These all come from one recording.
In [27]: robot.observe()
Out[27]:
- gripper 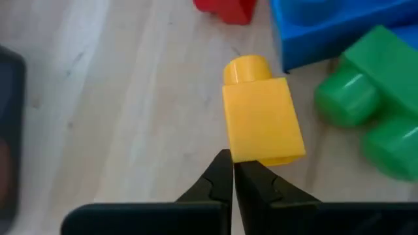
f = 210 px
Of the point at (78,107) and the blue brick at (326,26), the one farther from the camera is the point at (78,107).
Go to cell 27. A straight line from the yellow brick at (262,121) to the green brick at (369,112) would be 4.9 cm long.
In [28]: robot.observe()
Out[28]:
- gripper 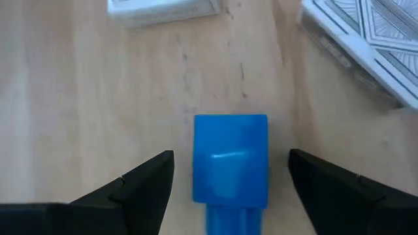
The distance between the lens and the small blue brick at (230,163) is 8.9 cm.
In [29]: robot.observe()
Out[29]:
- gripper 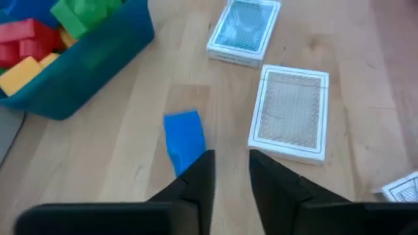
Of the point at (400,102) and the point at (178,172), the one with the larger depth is the point at (400,102).
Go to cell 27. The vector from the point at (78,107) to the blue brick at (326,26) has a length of 19.5 cm.
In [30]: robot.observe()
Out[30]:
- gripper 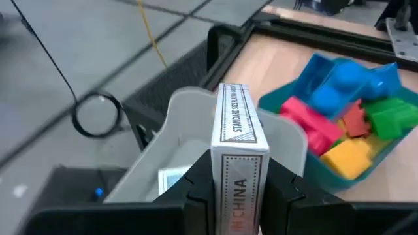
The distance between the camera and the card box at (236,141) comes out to 6.9 cm.
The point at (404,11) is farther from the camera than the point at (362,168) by 25.3 cm.
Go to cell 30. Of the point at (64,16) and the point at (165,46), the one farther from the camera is the point at (64,16).
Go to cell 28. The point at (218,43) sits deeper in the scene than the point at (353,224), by 6.3 cm.
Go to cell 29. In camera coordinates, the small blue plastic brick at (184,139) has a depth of 17.5 cm.
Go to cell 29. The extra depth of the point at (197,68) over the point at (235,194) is 6.2 cm.
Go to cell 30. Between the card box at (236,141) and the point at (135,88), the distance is 167.1 cm.
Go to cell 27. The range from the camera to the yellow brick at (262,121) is 9.7 cm.
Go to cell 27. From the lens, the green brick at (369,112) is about 9.5 cm away.
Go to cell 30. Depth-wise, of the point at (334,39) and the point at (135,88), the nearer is the point at (334,39).
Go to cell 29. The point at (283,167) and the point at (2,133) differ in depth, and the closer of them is the point at (283,167).
